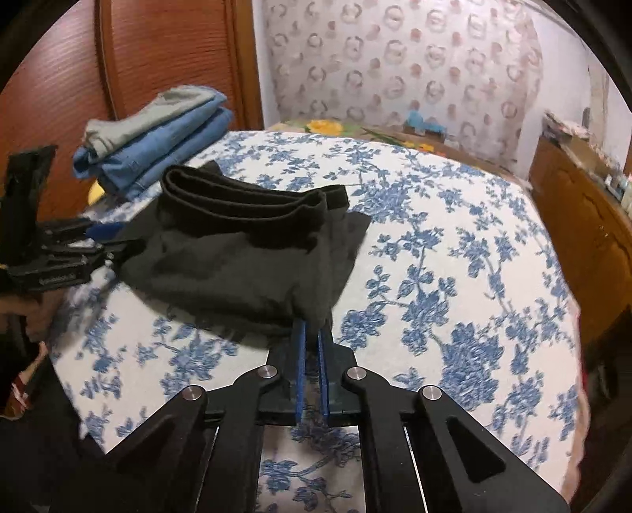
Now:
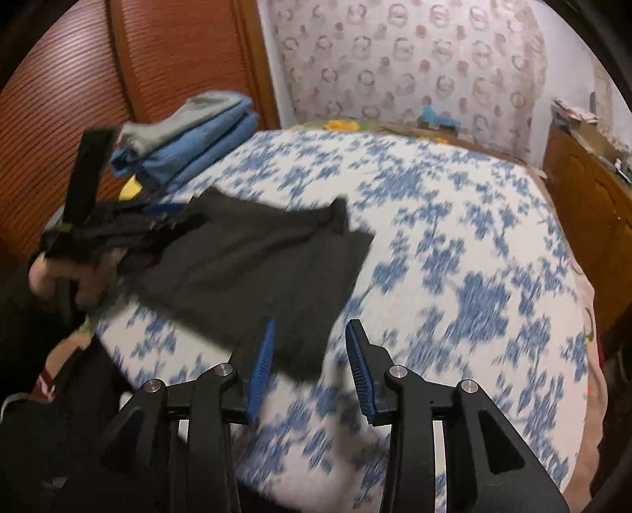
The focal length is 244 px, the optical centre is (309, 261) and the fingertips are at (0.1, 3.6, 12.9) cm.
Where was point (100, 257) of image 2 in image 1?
[41, 291]
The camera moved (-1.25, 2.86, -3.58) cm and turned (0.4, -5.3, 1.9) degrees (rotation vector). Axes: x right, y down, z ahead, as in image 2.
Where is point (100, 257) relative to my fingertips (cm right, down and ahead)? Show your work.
Match in image 1: (41, 291)
Lens distortion: too large to triangulate
Estimated depth ≈ 17.5 cm
Right of the camera ≈ -20.6 cm
Down from the camera ≈ -0.4 cm
Offset = (right, down, depth) − fingertips = (-20.6, -0.4, 17.5) − (0.1, 3.6, 12.9) = (-20.7, -4.0, 4.6) cm
Between the fingers? no
